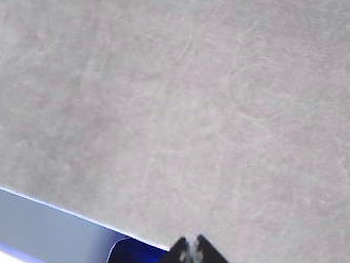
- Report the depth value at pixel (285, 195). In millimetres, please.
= 337
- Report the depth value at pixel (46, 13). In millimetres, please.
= 439
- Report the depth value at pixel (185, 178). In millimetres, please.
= 367
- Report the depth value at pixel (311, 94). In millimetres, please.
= 343
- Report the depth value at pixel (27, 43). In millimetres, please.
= 441
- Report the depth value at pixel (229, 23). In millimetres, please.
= 375
